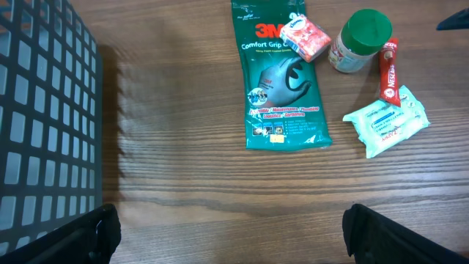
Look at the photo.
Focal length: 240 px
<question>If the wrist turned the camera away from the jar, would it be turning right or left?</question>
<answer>left</answer>
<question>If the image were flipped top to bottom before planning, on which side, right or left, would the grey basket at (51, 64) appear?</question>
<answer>left</answer>
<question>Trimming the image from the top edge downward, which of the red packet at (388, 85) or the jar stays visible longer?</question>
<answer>the red packet</answer>
